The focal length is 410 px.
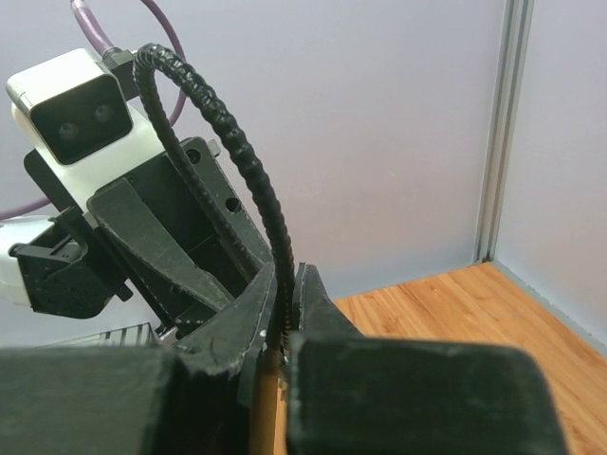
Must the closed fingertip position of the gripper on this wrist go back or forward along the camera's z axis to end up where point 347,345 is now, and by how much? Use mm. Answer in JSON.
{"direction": "back", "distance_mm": 115}

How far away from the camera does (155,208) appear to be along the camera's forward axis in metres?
0.207

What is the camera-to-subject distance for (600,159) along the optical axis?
0.608 metres

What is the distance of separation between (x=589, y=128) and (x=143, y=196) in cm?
67.5

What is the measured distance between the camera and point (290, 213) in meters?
0.758

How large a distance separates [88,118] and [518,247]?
0.830 meters

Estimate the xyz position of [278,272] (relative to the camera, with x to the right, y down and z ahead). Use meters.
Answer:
(-0.008, 0.013, 0.121)

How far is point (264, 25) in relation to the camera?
0.607 m

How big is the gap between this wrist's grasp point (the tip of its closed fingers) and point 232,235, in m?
0.057

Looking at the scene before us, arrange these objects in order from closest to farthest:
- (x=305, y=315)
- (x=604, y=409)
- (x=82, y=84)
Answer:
(x=305, y=315) → (x=82, y=84) → (x=604, y=409)

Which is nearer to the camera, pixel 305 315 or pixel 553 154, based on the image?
pixel 305 315

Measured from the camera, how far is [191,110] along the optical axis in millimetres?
634

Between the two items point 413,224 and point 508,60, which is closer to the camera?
point 508,60

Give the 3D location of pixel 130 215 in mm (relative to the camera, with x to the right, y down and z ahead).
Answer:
(-81, -6, 189)

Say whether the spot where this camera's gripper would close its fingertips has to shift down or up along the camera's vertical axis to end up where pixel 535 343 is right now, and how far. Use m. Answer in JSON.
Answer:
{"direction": "down", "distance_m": 0.172}

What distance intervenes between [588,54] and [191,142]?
0.649 metres

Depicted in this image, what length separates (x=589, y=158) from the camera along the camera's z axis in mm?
626

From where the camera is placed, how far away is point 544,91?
0.681 meters

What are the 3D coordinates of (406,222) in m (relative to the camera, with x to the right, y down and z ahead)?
(0.210, -0.011, 0.833)

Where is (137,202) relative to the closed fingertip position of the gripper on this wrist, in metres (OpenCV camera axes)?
(-0.072, -0.029, 0.042)

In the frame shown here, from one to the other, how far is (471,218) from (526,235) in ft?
0.379

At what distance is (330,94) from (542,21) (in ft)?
1.194

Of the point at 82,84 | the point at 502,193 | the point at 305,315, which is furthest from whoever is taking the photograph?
the point at 502,193

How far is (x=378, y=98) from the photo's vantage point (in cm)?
70.2

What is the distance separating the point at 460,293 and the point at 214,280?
0.704m

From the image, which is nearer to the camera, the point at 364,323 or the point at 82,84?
the point at 82,84

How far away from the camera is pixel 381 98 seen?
27.68 inches
